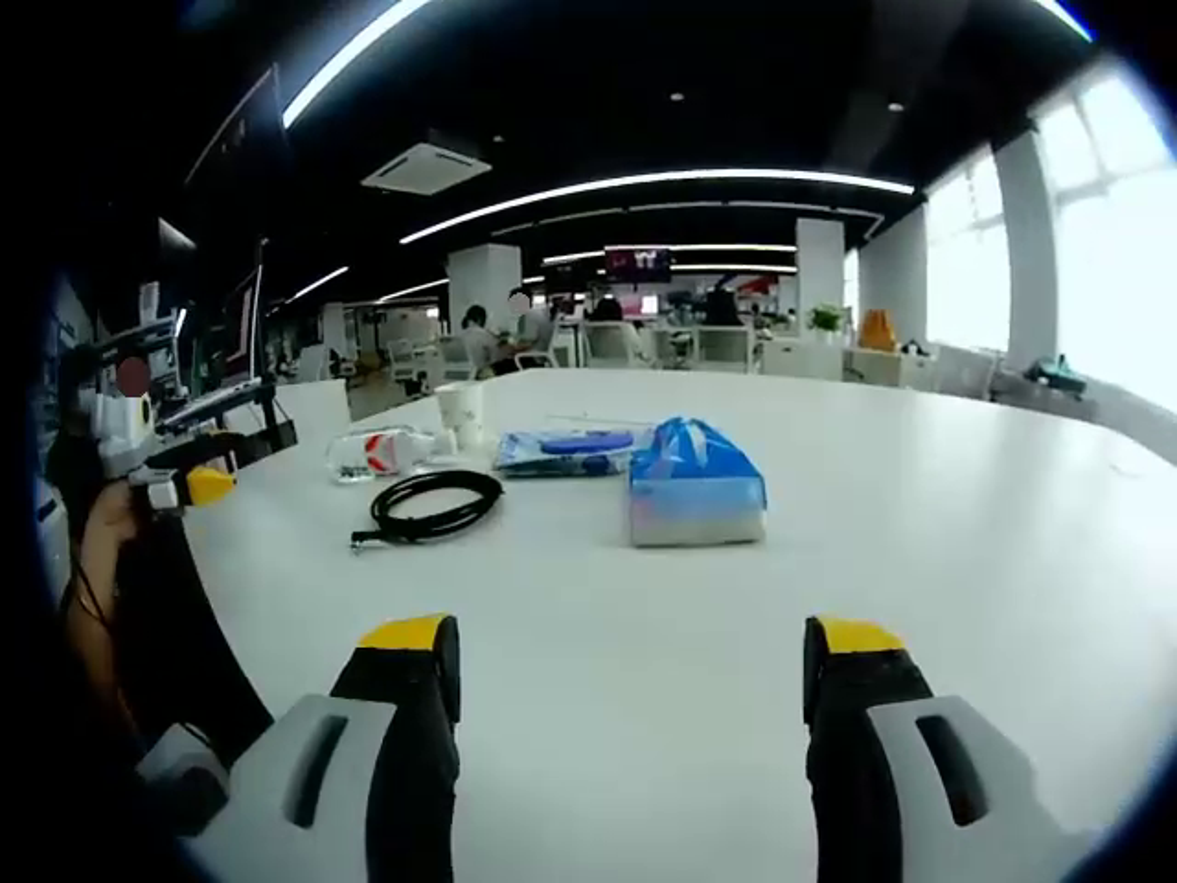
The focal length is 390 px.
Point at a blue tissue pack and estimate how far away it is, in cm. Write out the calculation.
Position in the image: (696, 488)
Edges: (629, 481), (764, 481)
Size in the image = 764 − 629 = 135 px
Real size ≈ 10.0 cm
Depth = focal length × real size / size in the image = 390 × 10.0 / 135 = 28.9 cm
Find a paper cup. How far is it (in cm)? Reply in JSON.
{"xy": [460, 400], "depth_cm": 51.5}
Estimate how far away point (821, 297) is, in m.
4.723
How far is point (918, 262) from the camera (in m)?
3.244
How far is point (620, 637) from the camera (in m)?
0.198
